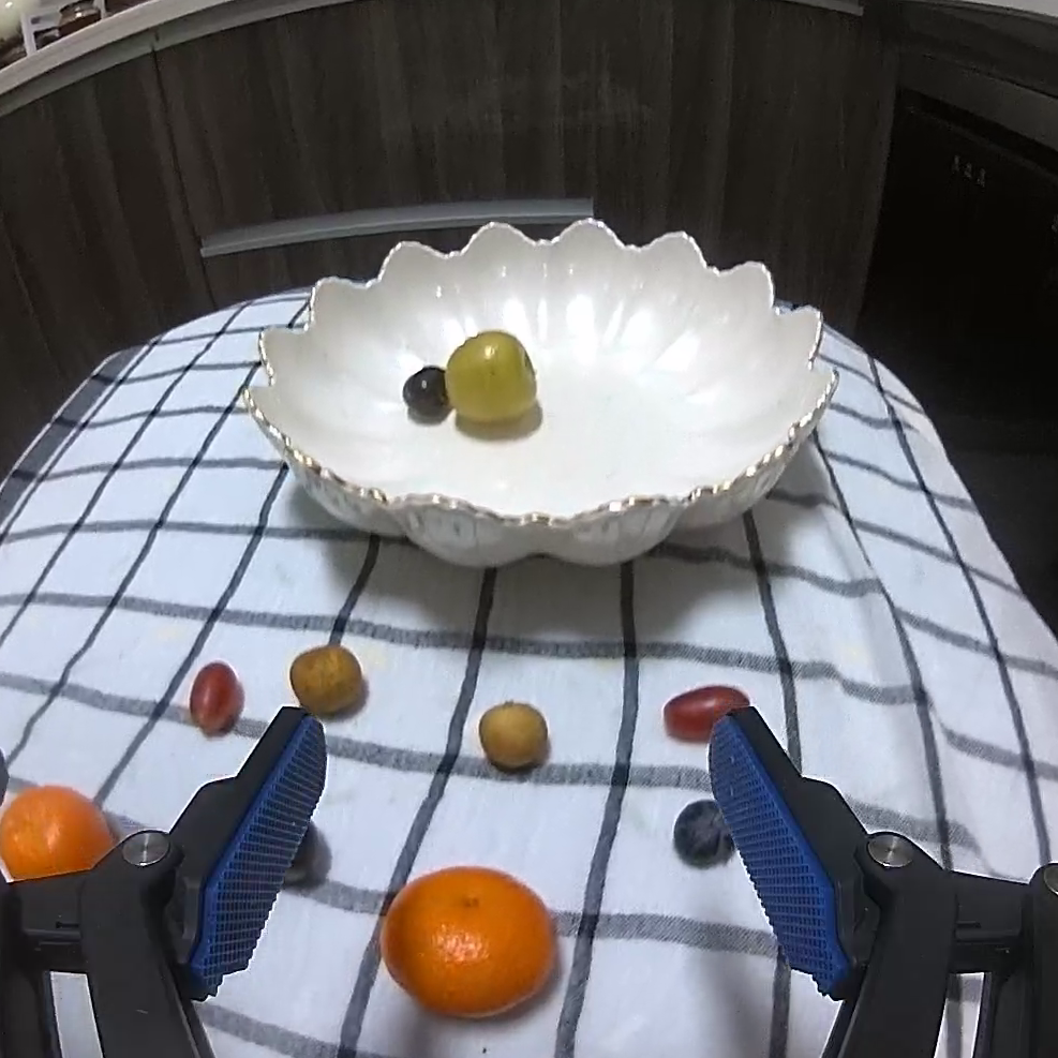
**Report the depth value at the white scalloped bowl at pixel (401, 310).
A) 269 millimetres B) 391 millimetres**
B

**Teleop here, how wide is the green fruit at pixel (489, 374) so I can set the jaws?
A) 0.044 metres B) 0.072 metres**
A

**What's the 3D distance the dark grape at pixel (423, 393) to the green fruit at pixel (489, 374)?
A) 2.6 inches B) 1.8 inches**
B

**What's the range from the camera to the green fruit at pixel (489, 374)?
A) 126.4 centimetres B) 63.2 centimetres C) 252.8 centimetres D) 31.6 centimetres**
D

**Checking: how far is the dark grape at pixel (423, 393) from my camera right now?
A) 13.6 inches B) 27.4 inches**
A

